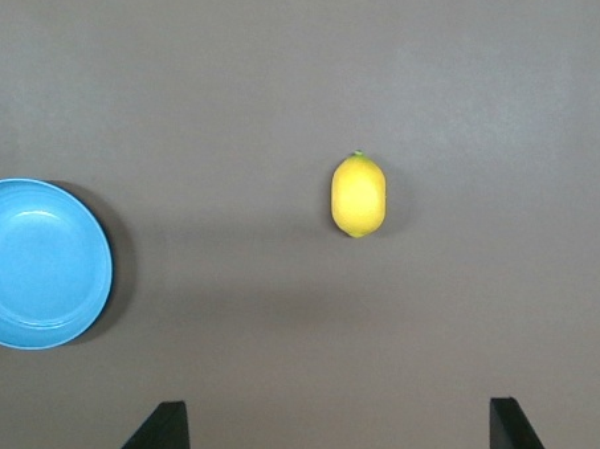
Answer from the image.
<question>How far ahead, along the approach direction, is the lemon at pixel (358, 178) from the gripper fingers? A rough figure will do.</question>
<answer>Still 15 inches.</answer>
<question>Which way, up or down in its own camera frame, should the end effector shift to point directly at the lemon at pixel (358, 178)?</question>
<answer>Up, in its own frame.</answer>
